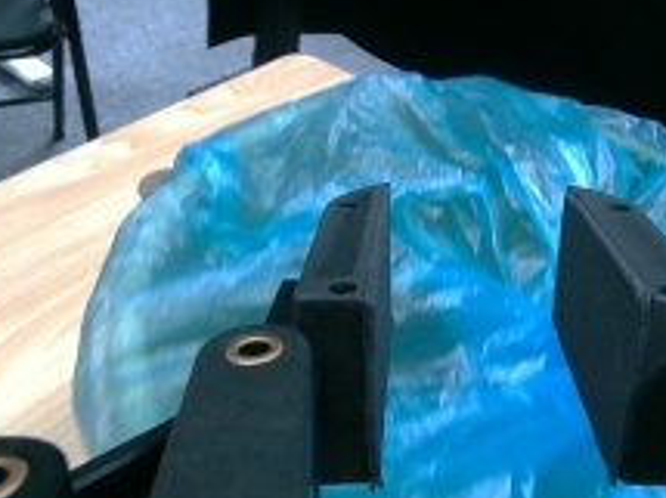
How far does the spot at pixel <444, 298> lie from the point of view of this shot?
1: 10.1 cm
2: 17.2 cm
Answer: 2
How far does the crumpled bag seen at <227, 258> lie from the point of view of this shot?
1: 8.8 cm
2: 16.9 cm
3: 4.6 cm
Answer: 2
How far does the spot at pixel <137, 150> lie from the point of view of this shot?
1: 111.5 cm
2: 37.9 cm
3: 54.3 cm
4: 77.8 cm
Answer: 3
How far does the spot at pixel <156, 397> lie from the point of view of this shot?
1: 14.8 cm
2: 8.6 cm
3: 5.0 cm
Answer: 1
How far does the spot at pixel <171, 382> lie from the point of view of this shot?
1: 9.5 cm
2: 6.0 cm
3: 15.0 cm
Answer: 3
